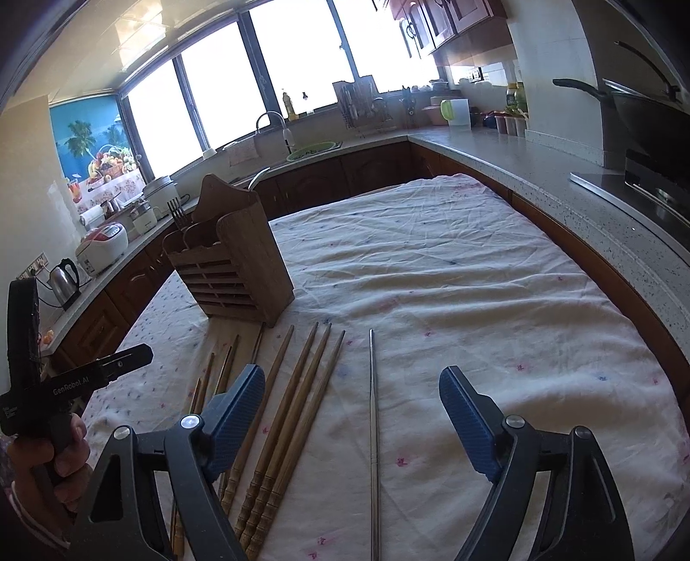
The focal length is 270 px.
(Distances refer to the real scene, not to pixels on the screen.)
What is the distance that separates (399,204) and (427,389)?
39.7 cm

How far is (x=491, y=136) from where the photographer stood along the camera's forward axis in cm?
73.9

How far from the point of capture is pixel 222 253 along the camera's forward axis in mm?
249

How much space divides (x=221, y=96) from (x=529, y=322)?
2.392 metres

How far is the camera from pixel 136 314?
97.5cm

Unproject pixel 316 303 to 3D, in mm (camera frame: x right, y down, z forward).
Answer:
(-41, 8, 317)

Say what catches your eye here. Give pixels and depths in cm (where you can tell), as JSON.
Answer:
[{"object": "single metal chopstick", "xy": [374, 431], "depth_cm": 17.5}, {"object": "kettle", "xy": [64, 280]}, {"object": "green basin", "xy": [308, 152]}, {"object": "table", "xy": [475, 276], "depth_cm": 27.4}]

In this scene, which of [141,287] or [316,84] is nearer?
[141,287]

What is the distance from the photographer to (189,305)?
412 mm

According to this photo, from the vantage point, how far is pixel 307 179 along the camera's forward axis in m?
1.275

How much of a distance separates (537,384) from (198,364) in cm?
35.3

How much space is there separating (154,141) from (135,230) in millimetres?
1032

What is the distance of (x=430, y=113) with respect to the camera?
1.312m

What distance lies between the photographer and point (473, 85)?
3.678 ft

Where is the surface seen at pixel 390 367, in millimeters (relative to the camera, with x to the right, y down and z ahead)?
(34, 60, 218)

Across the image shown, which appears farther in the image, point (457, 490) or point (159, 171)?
point (159, 171)

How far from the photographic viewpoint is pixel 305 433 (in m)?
0.186

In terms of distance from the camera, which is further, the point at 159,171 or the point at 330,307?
the point at 159,171
